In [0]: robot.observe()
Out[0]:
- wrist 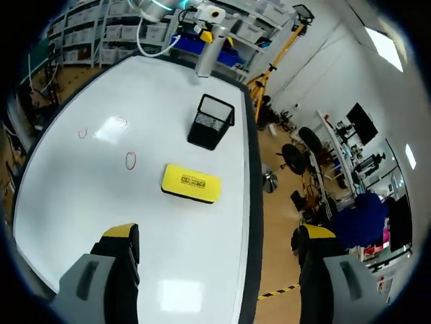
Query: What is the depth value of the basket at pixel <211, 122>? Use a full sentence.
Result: The range from the camera to the basket at pixel <211, 122> is 27.2 cm.
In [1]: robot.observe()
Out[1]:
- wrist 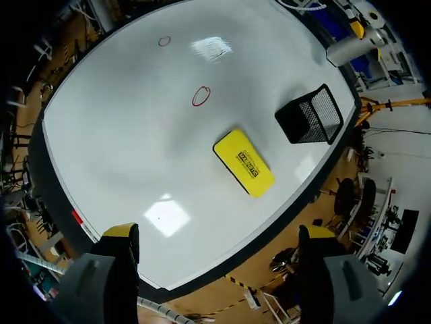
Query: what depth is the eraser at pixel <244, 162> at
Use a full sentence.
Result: The eraser at pixel <244, 162> sits 21.1 cm from the camera.
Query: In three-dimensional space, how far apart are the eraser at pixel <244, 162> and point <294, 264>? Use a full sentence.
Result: The actual distance between the eraser at pixel <244, 162> and point <294, 264> is close to 174.9 cm.
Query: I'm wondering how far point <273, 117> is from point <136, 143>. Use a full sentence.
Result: Point <273, 117> lies at a distance from point <136, 143> of about 24.7 cm.
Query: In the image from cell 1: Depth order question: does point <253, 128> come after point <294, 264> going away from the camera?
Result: no
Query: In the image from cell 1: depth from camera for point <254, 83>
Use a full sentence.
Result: The camera is separated from point <254, 83> by 23.3 cm.
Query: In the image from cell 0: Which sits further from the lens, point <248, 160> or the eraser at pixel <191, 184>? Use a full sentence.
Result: Comparing how far the eraser at pixel <191, 184> and point <248, 160> are from the camera, the farther is point <248, 160>.
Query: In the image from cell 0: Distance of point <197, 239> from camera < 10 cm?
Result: no
